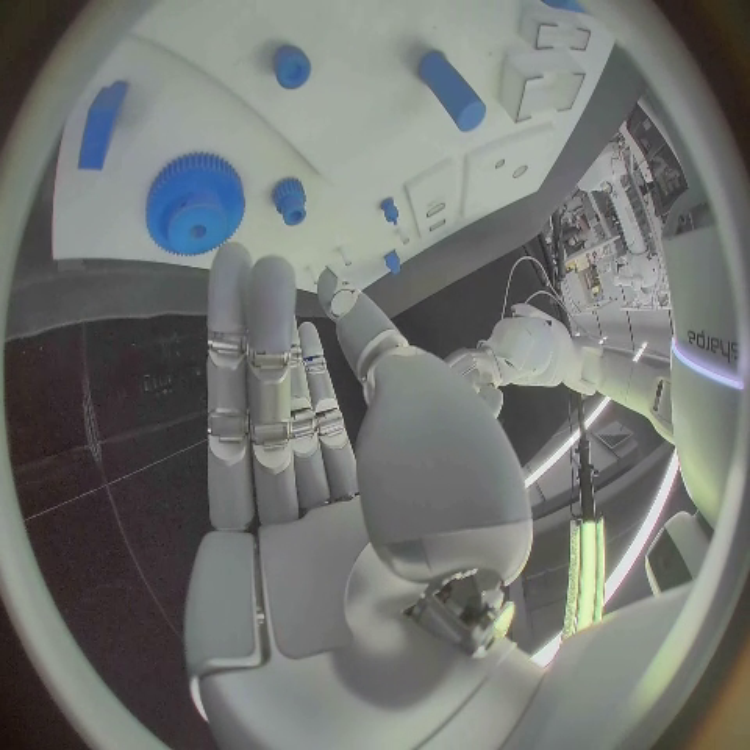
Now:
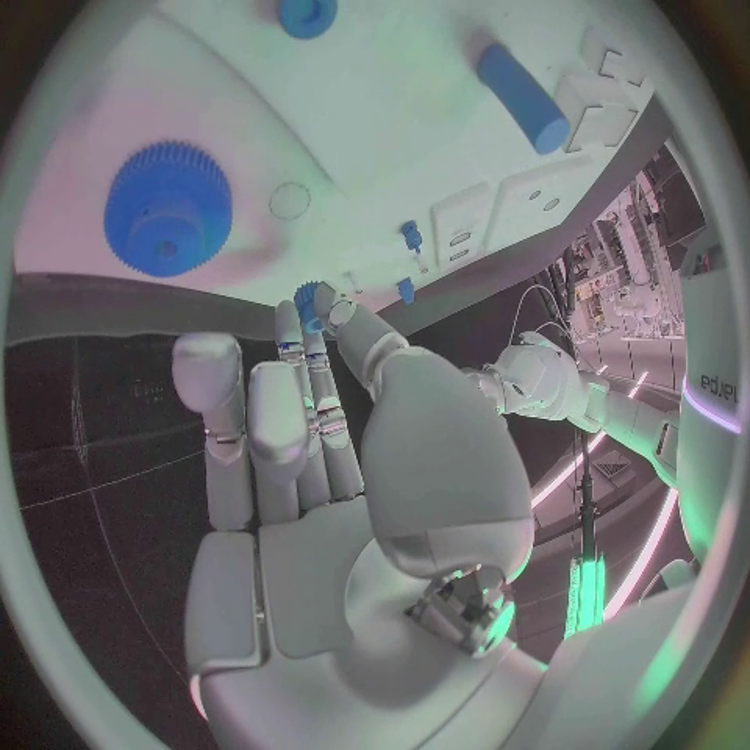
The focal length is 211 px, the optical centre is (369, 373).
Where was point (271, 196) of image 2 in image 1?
[274, 188]
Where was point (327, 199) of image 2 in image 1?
[317, 187]
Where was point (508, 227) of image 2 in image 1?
[481, 196]
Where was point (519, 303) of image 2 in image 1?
[509, 275]
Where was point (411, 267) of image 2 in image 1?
[395, 240]
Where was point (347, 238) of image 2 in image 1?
[335, 217]
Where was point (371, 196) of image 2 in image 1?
[351, 181]
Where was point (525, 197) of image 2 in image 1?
[491, 167]
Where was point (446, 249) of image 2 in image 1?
[423, 220]
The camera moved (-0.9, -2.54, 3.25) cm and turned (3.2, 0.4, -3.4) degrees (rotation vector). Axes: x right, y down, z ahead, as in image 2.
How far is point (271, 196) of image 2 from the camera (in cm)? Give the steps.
In image 1: (274, 188)
Lens distortion: too large to triangulate
Depth ≈ 8.7 cm
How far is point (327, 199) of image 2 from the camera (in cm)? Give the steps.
In image 1: (317, 187)
Lens distortion: too large to triangulate
Depth ≈ 10.6 cm
